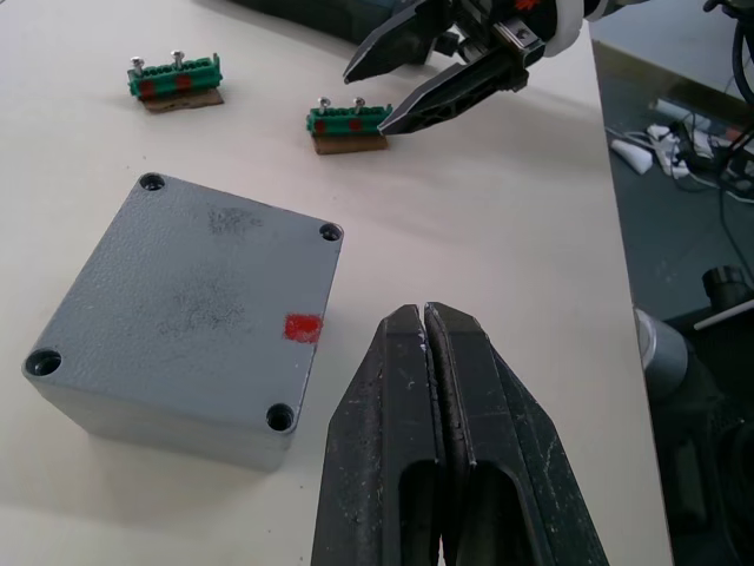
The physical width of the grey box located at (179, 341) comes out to 2.7 inches.
